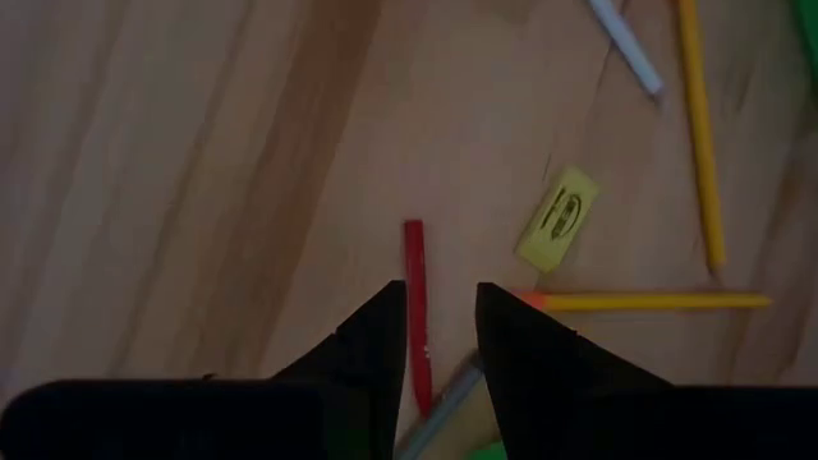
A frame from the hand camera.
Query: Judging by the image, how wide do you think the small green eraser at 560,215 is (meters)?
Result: Roughly 0.02 meters.
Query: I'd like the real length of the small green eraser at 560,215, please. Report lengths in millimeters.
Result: Roughly 50 millimeters.
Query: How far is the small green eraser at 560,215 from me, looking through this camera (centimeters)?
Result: Roughly 20 centimeters.
